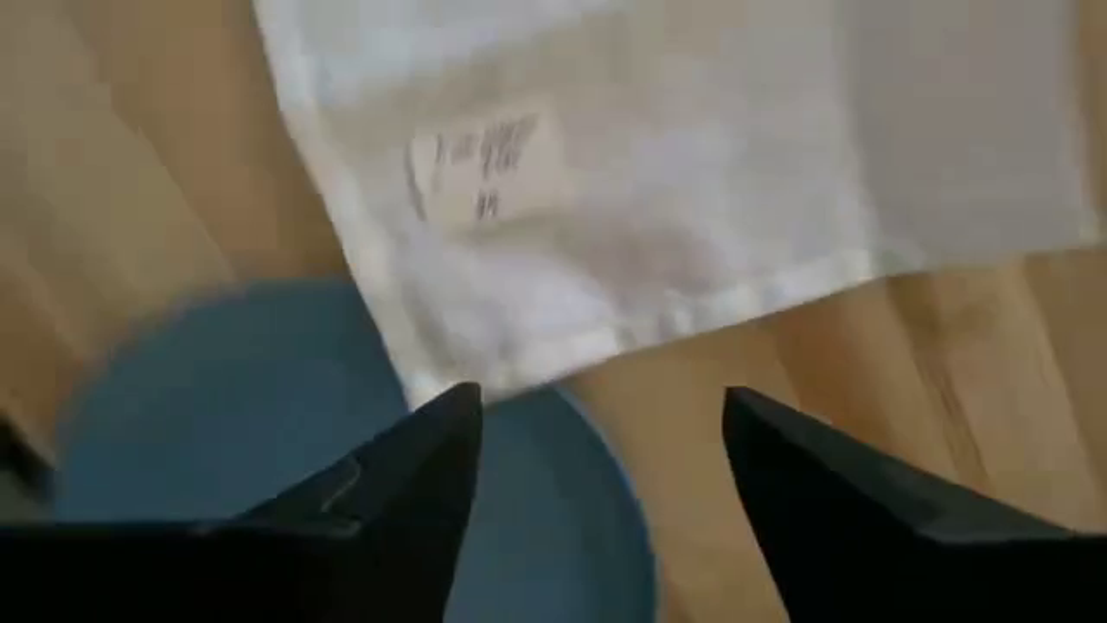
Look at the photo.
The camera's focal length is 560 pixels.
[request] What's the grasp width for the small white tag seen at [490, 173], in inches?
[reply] 1.5 inches.
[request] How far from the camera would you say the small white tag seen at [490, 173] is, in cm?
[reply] 21.0 centimetres.
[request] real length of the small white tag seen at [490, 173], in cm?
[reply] 5.6 centimetres.
